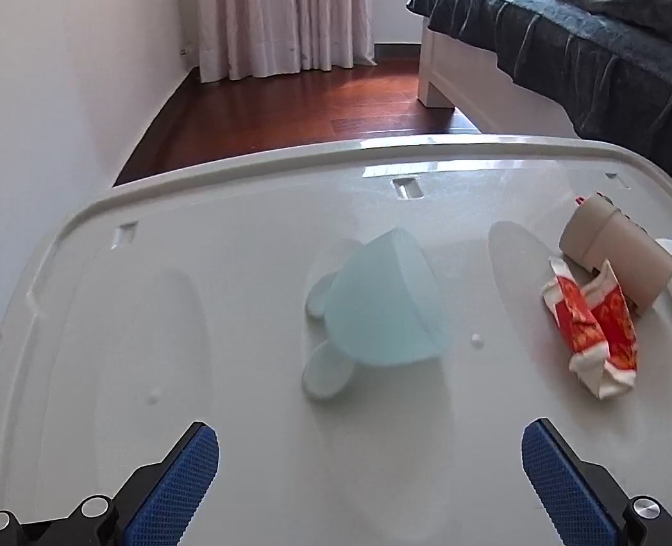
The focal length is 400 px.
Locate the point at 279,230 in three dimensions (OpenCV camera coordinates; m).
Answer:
(-0.040, -0.030, 0.274)

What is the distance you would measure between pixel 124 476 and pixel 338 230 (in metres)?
0.20

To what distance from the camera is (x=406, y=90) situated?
1501 mm

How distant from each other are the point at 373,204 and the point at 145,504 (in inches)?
9.92

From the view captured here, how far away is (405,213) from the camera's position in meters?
0.28

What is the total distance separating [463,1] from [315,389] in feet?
3.20

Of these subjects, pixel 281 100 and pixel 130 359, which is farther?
pixel 281 100

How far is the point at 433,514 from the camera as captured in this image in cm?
13.8

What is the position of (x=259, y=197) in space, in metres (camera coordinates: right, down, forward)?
(-0.061, -0.060, 0.305)

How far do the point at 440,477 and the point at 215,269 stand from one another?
18.3 cm

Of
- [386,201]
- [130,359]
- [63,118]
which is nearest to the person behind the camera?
[130,359]

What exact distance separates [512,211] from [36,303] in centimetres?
37.2

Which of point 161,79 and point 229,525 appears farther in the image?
point 161,79

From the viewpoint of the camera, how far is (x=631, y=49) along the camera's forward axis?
35.5cm

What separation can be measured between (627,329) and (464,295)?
0.329 feet

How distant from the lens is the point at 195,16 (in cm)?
146.1

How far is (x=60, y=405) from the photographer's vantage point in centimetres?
18.1

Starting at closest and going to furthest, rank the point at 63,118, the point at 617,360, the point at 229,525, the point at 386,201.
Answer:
the point at 229,525
the point at 617,360
the point at 386,201
the point at 63,118

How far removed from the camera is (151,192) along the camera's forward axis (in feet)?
1.05

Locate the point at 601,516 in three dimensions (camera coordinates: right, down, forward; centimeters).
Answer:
(5.4, 4.9, 5.5)

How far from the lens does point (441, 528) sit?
0.13 m

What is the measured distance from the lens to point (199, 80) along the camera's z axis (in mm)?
1665

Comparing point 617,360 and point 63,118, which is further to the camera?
point 63,118
